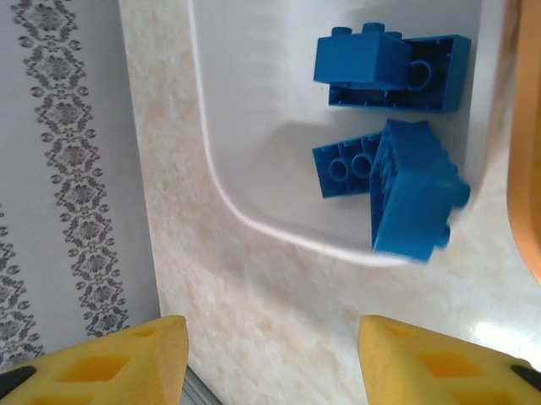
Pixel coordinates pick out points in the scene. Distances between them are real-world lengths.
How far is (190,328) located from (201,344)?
0.03 m

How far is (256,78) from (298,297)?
0.598 ft

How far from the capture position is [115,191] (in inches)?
21.06

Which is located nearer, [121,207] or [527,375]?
[527,375]

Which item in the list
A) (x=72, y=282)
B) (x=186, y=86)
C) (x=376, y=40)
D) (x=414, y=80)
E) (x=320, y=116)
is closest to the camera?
(x=376, y=40)

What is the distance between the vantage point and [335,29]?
147mm

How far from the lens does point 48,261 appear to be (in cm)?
49.5

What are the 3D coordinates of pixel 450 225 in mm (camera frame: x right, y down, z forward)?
(63, 7, 116)

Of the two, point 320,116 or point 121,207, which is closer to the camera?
point 320,116

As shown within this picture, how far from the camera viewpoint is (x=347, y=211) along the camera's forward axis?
196 millimetres

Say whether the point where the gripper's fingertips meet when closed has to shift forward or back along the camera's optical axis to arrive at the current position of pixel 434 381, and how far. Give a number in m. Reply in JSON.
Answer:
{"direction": "back", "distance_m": 0.035}

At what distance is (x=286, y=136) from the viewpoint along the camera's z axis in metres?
0.25

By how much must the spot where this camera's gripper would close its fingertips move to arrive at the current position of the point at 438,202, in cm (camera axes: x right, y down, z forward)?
(5.1, -3.6, 0.9)

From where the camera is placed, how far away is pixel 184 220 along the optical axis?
1.368 ft

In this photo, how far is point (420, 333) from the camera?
0.254 feet

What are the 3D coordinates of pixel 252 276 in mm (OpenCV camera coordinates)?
(-18, 71, 335)

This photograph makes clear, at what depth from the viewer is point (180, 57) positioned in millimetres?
337

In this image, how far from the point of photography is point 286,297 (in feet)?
0.99

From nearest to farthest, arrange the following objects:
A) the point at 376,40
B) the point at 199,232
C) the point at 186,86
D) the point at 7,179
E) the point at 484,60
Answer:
the point at 484,60 < the point at 376,40 < the point at 186,86 < the point at 199,232 < the point at 7,179

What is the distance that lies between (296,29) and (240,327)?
0.31 meters

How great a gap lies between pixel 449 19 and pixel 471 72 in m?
0.03

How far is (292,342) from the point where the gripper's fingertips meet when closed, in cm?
24.0

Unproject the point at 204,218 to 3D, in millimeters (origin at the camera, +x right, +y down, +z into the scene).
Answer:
(-75, 15, 380)

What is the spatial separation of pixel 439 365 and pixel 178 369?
63 mm

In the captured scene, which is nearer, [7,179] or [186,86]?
[186,86]

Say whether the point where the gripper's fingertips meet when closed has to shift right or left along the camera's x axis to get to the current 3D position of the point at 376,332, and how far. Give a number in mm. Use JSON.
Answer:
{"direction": "right", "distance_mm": 24}

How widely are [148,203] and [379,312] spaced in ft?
1.24
